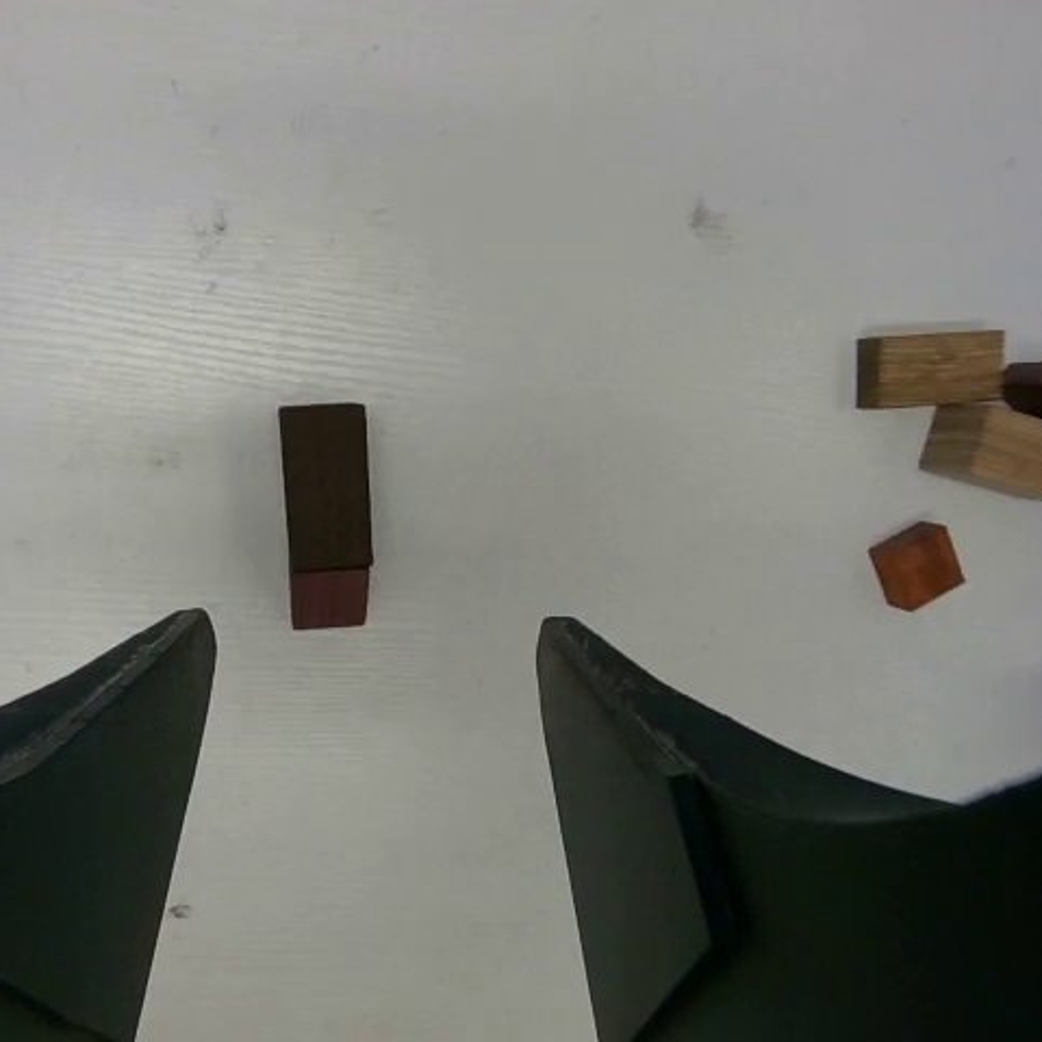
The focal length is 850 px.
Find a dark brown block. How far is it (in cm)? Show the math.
Position in the image: (919, 565)
Endpoints: (883, 583), (955, 547)
Apparent span = √((955 − 883)² + (583 − 547)²) = 80 px
True span ≈ 3.5 cm
Distance from the camera = focal length × true span / apparent span = 850 × 3.5 / 80 = 37.2 cm
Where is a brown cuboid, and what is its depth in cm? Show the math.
Position in the image: (320, 435)
Endpoints: (287, 518), (369, 513)
Apparent span = √((369 − 287)² + (518 − 513)²) = 82 px
True span ≈ 3.0 cm
Distance from the camera = focal length × true span / apparent span = 850 × 3.0 / 82 = 31.1 cm
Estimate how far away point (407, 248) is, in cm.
32.5
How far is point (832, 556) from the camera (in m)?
0.371
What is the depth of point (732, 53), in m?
0.333
